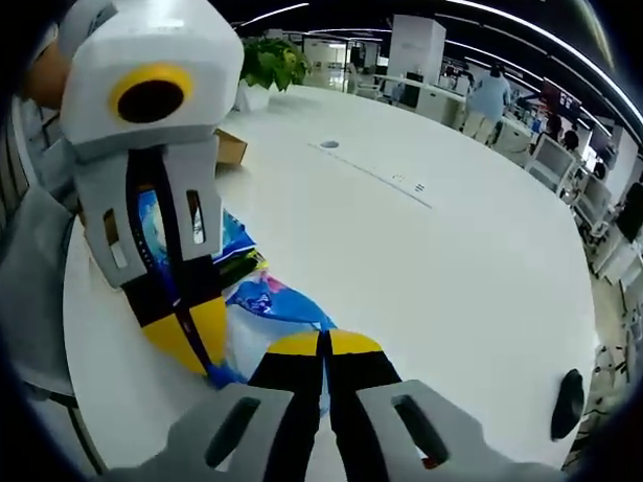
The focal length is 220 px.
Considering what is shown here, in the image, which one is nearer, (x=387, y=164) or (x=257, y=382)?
(x=257, y=382)

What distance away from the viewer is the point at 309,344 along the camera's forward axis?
91 mm

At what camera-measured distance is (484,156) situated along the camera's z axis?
0.506 m

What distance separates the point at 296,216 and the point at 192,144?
7.80 inches

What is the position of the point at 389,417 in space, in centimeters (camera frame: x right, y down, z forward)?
(1.8, 4.9, 4.4)

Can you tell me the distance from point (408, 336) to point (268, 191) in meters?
0.264

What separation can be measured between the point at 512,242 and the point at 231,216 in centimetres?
41.4

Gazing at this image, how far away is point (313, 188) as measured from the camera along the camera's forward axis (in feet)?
1.059

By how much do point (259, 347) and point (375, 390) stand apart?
0.287 feet

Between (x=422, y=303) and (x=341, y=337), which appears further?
(x=422, y=303)

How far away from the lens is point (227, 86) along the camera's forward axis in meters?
0.060

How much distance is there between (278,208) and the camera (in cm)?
29.0

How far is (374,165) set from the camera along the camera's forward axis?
1.256 ft

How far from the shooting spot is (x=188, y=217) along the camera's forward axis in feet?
0.296

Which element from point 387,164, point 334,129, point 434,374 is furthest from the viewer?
point 334,129

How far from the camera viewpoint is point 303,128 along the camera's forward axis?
51.0cm

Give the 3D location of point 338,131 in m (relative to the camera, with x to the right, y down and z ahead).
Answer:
(0.041, -0.275, 0.503)
